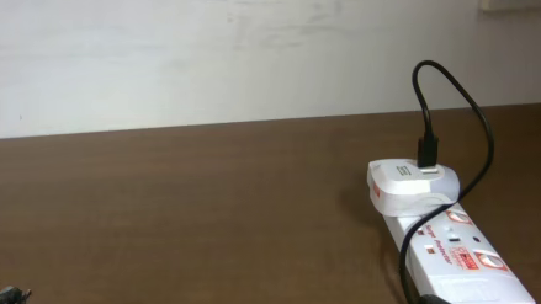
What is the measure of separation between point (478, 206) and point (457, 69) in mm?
272

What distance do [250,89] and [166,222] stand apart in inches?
10.90

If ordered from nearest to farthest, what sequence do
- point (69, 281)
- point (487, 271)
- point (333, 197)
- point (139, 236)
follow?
point (487, 271) → point (69, 281) → point (139, 236) → point (333, 197)

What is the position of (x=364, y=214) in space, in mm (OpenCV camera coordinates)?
(92, 63, 410)

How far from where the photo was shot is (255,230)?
391 millimetres

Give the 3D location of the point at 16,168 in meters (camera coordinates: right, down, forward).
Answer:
(-0.357, 0.022, 0.524)

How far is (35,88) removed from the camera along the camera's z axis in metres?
0.583

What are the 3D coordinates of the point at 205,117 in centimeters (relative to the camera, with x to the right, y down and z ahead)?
(-10.4, -5.4, 62.8)

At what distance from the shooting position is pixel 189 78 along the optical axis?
1.953 ft

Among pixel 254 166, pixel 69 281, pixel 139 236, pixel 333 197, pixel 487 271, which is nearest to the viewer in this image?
pixel 487 271

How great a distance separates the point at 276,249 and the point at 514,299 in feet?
0.585

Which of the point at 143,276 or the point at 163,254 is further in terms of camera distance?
the point at 163,254

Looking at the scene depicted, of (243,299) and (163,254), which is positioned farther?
(163,254)

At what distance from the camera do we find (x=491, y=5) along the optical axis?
1.880 feet

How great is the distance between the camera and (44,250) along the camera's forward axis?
0.368 meters

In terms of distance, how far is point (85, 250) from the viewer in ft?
1.206

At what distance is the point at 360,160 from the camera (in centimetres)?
50.9

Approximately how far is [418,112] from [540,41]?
0.183m

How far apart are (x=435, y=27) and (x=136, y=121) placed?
1.509ft

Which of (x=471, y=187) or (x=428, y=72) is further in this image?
(x=428, y=72)

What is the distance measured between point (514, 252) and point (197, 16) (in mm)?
457

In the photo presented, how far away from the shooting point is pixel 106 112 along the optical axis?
0.610 metres

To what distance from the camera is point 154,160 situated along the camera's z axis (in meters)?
0.527
